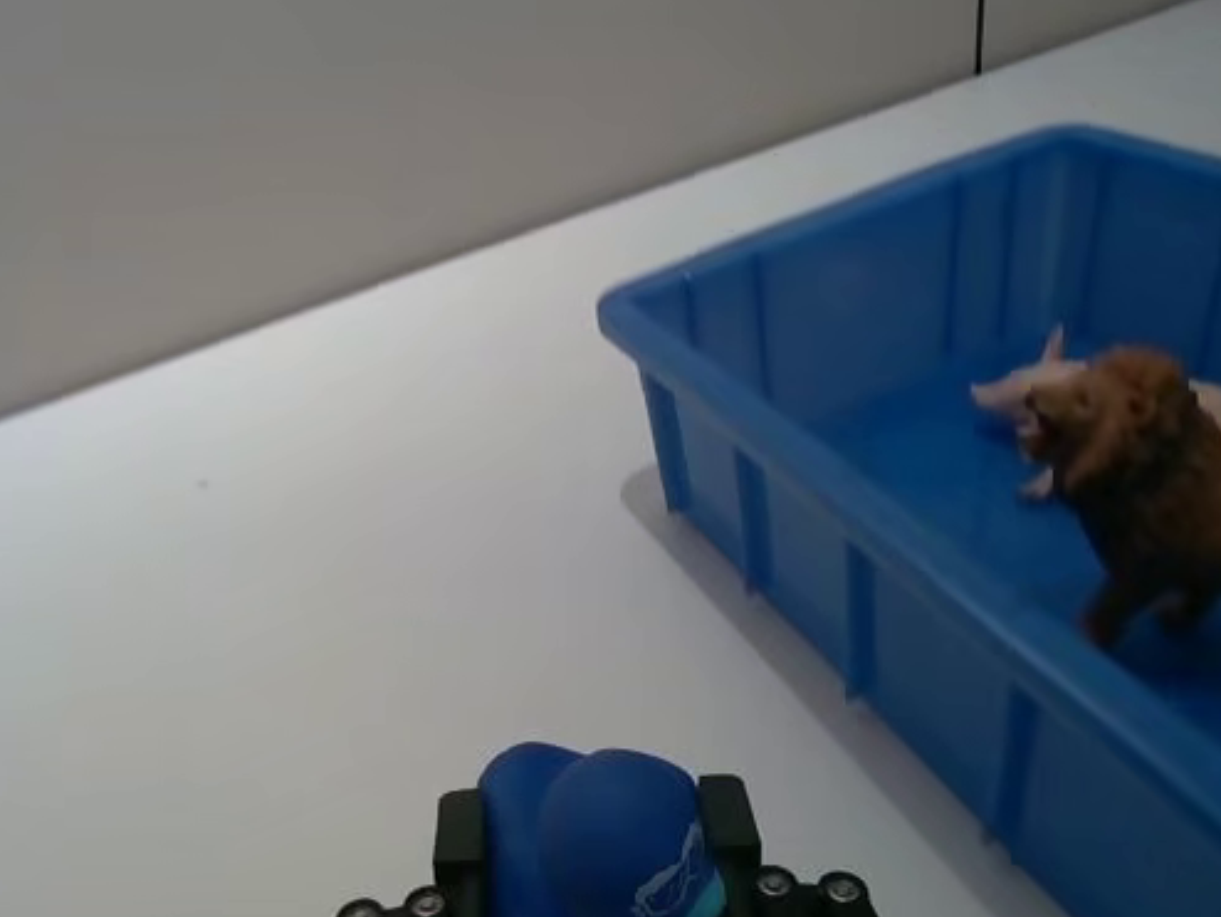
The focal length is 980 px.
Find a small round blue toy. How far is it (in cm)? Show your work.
Pixel: (604, 878)
Edge pixels: (492, 884), (714, 868)
Apparent size = √((714 - 492)² + (884 - 868)²) = 223 px
Real size ≈ 3.7 cm
Depth = focal length · real size / apparent size = 980 · 3.7 / 223 = 16.3 cm
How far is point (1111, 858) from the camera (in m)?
0.165
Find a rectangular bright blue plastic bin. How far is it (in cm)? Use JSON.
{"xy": [809, 354], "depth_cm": 31.0}
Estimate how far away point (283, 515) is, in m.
0.347
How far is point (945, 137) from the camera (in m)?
0.522
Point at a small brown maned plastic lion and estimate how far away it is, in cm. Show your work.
Pixel: (1192, 522)
Edge pixels: (1142, 349), (1214, 598)
Apparent size = √((1214 - 1142)² + (598 - 349)²) = 259 px
Real size ≈ 5.5 cm
Depth = focal length · real size / apparent size = 980 · 5.5 / 259 = 20.8 cm
